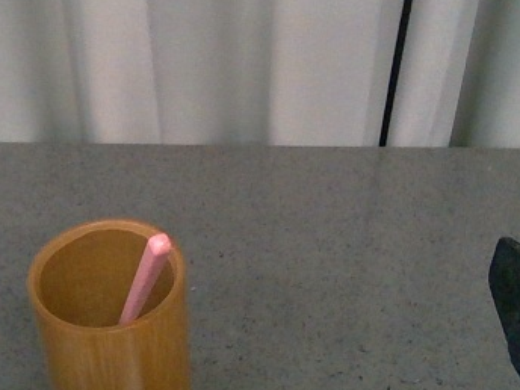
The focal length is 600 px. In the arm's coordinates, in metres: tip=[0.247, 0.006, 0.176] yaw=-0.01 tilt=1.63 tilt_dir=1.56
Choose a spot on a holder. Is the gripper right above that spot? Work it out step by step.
Holder: at (114, 368)
Going straight down, the gripper lands: below the picture
Error right in the picture ≈ -0.045 m
Error up in the picture ≈ 0.119 m
Picture right, in the arm's axes = (cos(yaw), sin(yaw)) = (cos(-0.01), sin(-0.01)) = (1.000, -0.010)
Picture up, in the arm's axes = (-sin(yaw), cos(yaw)) = (0.010, 1.000)
Move = error right · picture right + error up · picture up = -0.045 · (1.000, -0.010) + 0.119 · (0.010, 1.000) = (-0.044, 0.119) m
Goal = tip + move = (0.247, 0.006) + (-0.044, 0.119) = (0.203, 0.125) m
Distance to move = √((-0.044)² + 0.119²) = 0.127 m
Lined up (within 0.02 m)? 0.127 ≥ 0.02, so no
